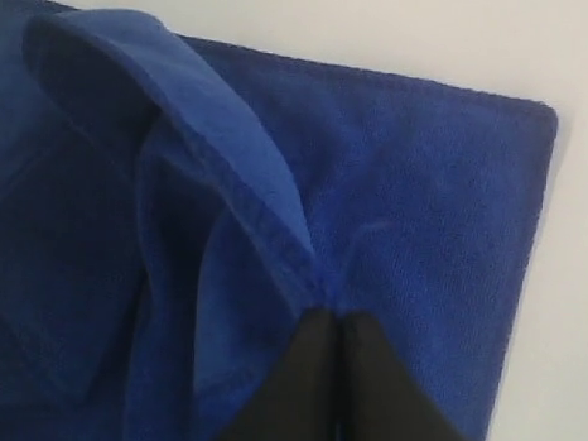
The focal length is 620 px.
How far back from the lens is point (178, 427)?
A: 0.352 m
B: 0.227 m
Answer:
B
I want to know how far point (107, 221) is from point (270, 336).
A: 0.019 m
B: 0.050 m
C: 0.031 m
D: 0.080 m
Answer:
D
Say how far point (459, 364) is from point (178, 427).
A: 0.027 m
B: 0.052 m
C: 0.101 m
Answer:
C
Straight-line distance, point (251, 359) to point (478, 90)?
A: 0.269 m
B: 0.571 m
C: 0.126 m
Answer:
C
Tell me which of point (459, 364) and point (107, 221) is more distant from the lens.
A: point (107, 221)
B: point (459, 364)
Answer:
A
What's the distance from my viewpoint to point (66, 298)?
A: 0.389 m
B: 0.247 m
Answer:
B
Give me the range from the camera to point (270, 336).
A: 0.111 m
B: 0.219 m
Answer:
B
